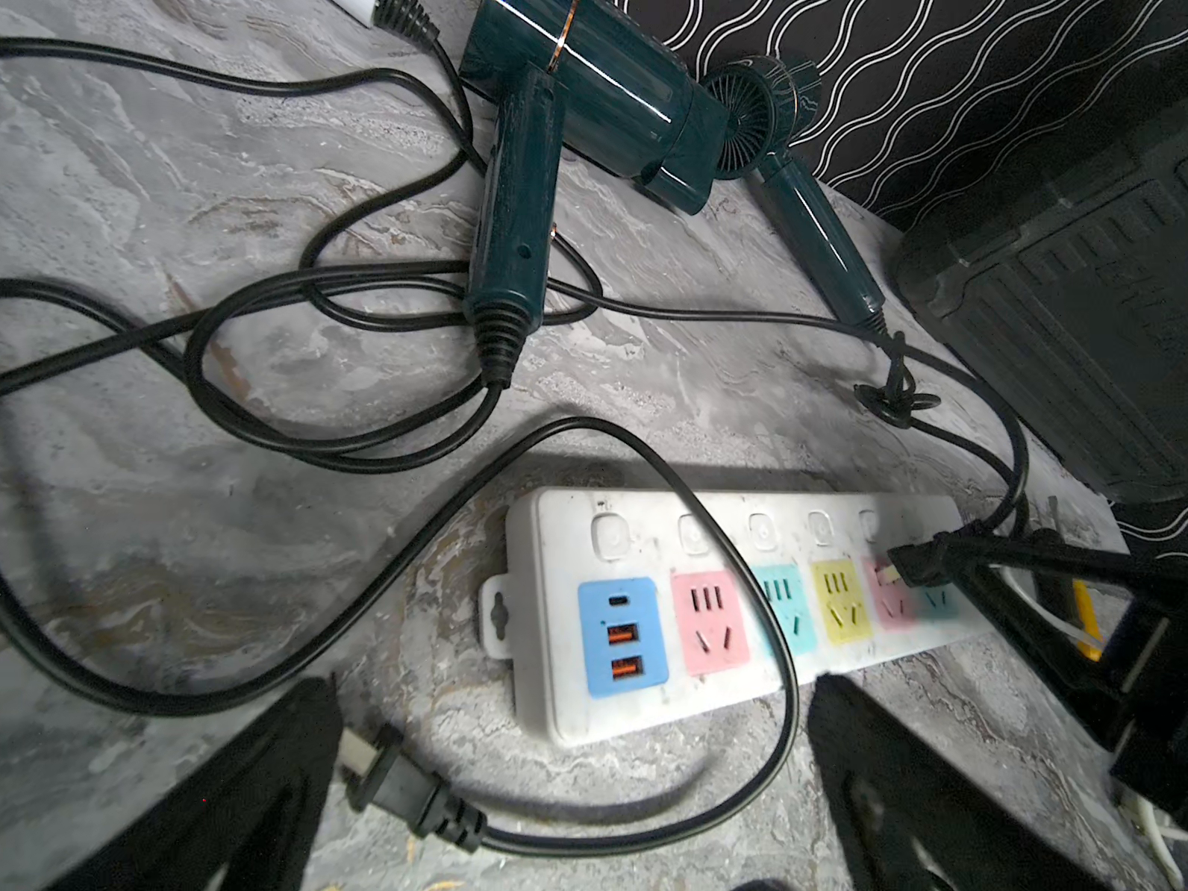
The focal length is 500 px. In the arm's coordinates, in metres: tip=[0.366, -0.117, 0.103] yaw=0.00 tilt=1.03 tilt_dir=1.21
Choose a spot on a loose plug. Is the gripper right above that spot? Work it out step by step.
Loose plug: pixel (399, 781)
Spot straight below the gripper: (438, 701)
Offset right in the picture ≈ -0.015 m
Offset up in the picture ≈ -0.017 m
Picture right, in the arm's axes = (cos(yaw), sin(yaw)) = (cos(0.00), sin(0.00)) = (1.000, 0.000)
Picture up, in the arm's axes = (-sin(yaw), cos(yaw)) = (0.000, 1.000)
Move = offset right × picture right + offset up × picture up = -0.015 × (1.000, 0.000) + (-0.017) × (0.000, 1.000) = (-0.015, -0.017) m
Goal = tip + move = (0.366, -0.117) + (-0.015, -0.017) = (0.351, -0.134) m
Distance to move = √((-0.015)² + (-0.017)²) = 0.023 m
Lined up (within 0.02 m)? 0.023 ≥ 0.02, so no
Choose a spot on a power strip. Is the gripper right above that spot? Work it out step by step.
Power strip: pixel (552, 527)
Spot straight below the gripper: (438, 701)
Offset right in the picture ≈ 0.026 m
Offset up in the picture ≈ 0.051 m
Picture right, in the arm's axes = (cos(yaw), sin(yaw)) = (cos(0.00), sin(0.00)) = (1.000, 0.000)
Picture up, in the arm's axes = (-sin(yaw), cos(yaw)) = (0.000, 1.000)
Move = offset right × picture right + offset up × picture up = 0.026 × (1.000, 0.000) + 0.051 × (0.000, 1.000) = (0.026, 0.051) m
Goal = tip + move = (0.366, -0.117) + (0.026, 0.051) = (0.392, -0.066) m
Distance to move = √(0.026² + 0.051²) = 0.057 m
Lined up (within 0.02 m)? 0.057 ≥ 0.02, so no
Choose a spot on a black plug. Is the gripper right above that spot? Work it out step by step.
Black plug: pixel (910, 565)
Spot straight below the gripper: (438, 701)
Offset right in the picture ≈ 0.216 m
Offset up in the picture ≈ 0.054 m
Picture right, in the arm's axes = (cos(yaw), sin(yaw)) = (cos(0.00), sin(0.00)) = (1.000, 0.000)
Picture up, in the arm's axes = (-sin(yaw), cos(yaw)) = (0.000, 1.000)
Move = offset right × picture right + offset up × picture up = 0.216 × (1.000, 0.000) + 0.054 × (0.000, 1.000) = (0.216, 0.054) m
Goal = tip + move = (0.366, -0.117) + (0.216, 0.054) = (0.582, -0.063) m
Distance to move = √(0.216² + 0.054²) = 0.223 m
Lined up (within 0.02 m)? 0.223 ≥ 0.02, so no
